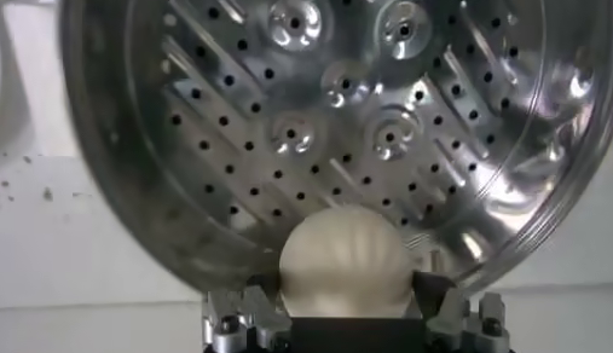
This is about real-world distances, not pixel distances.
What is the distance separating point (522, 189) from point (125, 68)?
0.273 meters

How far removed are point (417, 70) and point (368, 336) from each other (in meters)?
0.192

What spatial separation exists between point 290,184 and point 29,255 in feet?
1.194

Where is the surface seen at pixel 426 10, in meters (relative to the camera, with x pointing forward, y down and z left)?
(0.263, -0.109, -0.079)

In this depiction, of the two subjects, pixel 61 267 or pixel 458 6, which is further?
pixel 61 267

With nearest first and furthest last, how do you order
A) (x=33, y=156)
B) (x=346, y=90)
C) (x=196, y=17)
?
(x=196, y=17), (x=346, y=90), (x=33, y=156)

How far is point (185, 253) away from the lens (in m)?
0.248

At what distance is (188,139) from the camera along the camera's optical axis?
289 mm

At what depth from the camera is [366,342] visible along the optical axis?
0.150 metres

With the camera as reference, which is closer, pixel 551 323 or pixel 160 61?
pixel 160 61

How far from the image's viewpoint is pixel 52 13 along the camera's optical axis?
208mm

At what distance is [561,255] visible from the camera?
0.529m

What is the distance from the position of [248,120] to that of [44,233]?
0.333m

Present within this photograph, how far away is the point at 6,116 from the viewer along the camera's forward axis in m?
0.418

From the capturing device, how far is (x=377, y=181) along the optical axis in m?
0.307

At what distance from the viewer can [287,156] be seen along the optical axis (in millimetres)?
298

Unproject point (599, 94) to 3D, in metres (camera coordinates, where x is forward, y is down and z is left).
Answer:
(0.225, -0.048, -0.171)

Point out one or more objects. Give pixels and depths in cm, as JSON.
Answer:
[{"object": "baozi", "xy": [345, 260], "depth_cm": 22.1}, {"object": "tray", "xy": [348, 97], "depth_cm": 28.3}]
